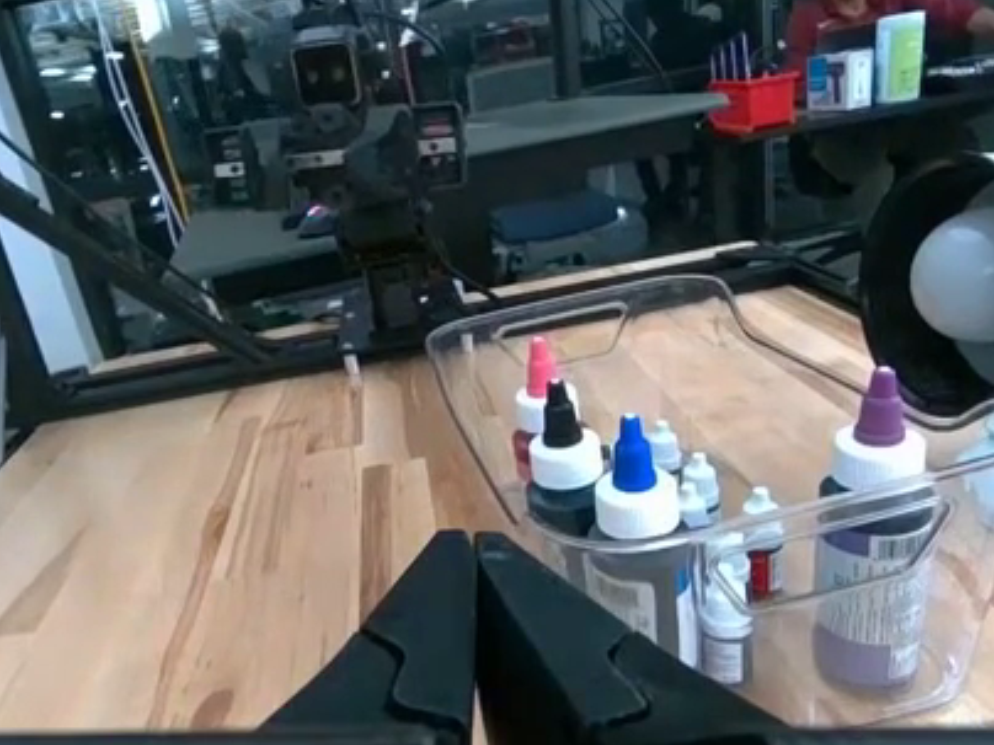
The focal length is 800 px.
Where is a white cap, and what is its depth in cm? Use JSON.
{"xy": [638, 512], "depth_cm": 26.4}
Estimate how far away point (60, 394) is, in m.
0.77
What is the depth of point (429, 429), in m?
0.59
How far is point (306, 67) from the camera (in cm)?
53.9
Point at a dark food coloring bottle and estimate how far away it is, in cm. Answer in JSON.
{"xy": [872, 618], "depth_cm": 27.2}
